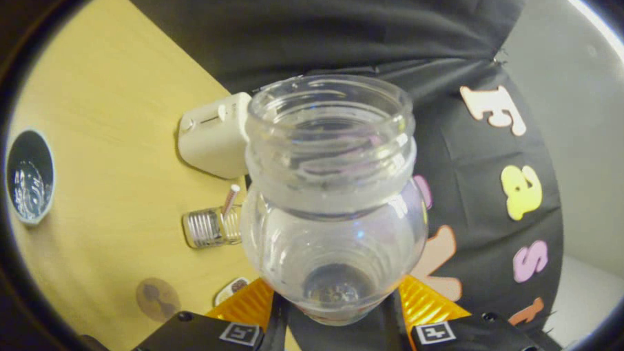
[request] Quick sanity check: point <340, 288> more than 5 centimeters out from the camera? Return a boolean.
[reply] True
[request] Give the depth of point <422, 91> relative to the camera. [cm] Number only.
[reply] 84.0
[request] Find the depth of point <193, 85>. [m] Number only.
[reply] 0.491
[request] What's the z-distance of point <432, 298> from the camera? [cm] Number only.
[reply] 8.2
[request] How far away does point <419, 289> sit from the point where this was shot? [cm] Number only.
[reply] 9.2
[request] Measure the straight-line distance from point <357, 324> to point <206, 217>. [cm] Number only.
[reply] 62.6
